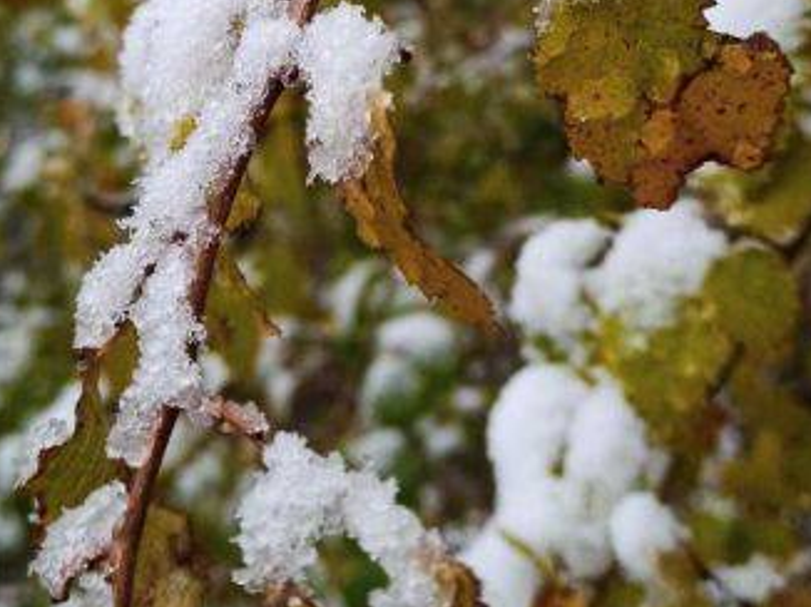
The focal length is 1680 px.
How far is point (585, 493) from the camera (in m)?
0.412
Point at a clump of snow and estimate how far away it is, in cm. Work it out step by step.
Pixel: (563, 463)
Endpoints: (553, 364), (575, 575)
Size in pixels = √((575 − 553)² + (575 − 364)²) = 212 px
Real size ≈ 5.4 cm
Distance = focal length × real size / size in pixels = 1680 × 5.4 / 212 = 42.8 cm
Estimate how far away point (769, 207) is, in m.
0.398
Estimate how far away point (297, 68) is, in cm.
22.5
